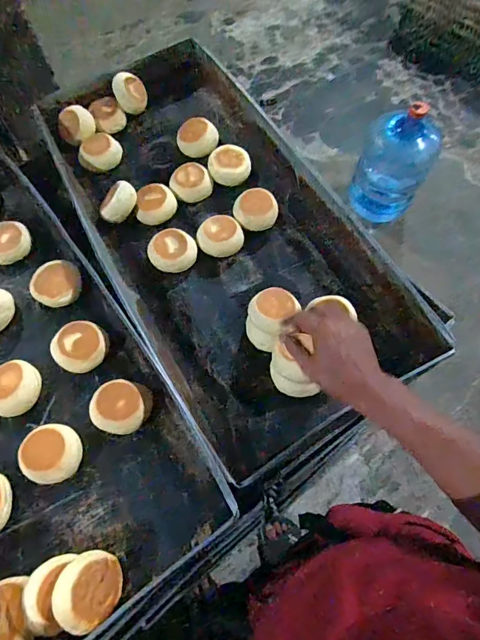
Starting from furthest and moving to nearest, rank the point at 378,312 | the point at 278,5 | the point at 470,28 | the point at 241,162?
the point at 278,5 → the point at 470,28 → the point at 241,162 → the point at 378,312

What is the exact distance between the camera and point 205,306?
683mm

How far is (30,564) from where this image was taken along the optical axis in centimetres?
52.8

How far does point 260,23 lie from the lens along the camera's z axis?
2.190m

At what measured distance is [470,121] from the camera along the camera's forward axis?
1943 millimetres

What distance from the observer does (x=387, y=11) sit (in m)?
2.172

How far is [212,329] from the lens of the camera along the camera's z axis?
668 mm

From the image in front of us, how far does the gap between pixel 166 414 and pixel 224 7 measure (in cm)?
246.7

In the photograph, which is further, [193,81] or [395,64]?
[395,64]

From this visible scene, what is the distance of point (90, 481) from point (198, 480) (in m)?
0.152

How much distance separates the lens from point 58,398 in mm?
614

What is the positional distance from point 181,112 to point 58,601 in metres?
0.853

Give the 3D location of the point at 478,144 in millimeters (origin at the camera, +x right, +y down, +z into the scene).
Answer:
(1112, -815, 1940)

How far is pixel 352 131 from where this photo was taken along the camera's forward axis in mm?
2117

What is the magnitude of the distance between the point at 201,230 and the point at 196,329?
182 mm

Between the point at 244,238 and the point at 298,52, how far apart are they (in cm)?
218.3

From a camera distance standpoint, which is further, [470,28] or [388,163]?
[470,28]

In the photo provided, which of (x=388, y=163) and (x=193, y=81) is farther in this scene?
(x=388, y=163)

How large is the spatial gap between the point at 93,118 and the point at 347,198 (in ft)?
3.710

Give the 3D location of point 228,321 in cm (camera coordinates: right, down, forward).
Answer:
(-1.8, 0.2, 67.1)

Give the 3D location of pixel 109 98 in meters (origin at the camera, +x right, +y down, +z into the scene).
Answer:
(-0.265, -0.449, 0.843)

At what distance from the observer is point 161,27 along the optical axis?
2359mm

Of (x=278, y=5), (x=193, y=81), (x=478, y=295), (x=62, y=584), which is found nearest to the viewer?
(x=62, y=584)
